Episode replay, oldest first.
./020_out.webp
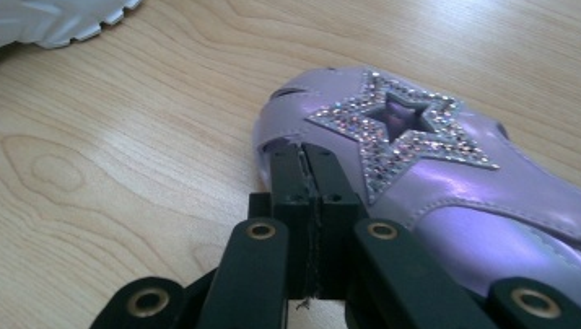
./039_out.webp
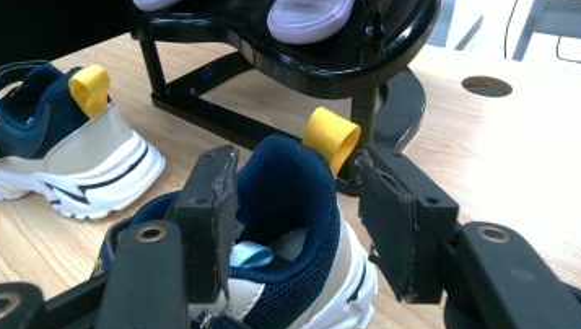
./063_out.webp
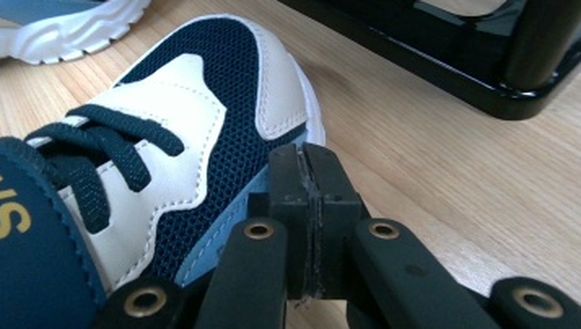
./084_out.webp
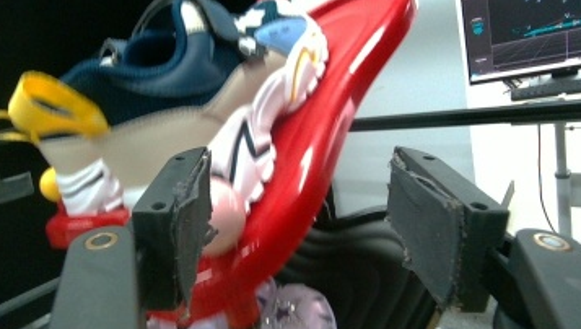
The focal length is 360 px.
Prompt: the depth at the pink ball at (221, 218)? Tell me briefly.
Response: Around 14.4 centimetres.

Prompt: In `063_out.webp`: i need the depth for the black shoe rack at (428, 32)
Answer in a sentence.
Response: I'd say 15.7 centimetres.

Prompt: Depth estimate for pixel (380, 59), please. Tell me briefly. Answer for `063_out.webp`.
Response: Somewhere near 17.0 centimetres.

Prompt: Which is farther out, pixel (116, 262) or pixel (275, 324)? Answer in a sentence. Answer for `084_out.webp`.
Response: The more distant is pixel (275, 324).

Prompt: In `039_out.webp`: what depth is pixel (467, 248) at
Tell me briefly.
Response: About 6.7 centimetres.

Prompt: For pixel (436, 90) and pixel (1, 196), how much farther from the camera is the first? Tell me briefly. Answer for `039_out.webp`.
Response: About 11.6 centimetres further away.

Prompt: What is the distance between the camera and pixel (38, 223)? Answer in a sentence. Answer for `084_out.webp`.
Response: It's 101.2 centimetres away.

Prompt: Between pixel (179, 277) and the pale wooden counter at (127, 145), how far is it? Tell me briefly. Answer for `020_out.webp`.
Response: Estimated: 6.1 centimetres.

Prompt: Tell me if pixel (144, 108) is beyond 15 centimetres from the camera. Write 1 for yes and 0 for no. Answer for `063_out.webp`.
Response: 0

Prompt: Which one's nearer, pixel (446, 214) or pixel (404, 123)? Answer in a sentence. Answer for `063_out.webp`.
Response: It looks like pixel (446, 214) is nearer.

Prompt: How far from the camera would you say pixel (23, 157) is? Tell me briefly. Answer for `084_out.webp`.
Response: 98.8 centimetres, roughly.

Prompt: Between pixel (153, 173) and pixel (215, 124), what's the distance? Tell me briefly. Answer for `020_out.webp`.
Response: Somewhere around 3.4 centimetres.

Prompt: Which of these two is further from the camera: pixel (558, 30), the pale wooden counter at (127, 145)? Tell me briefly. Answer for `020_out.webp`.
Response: Pixel (558, 30), by depth.

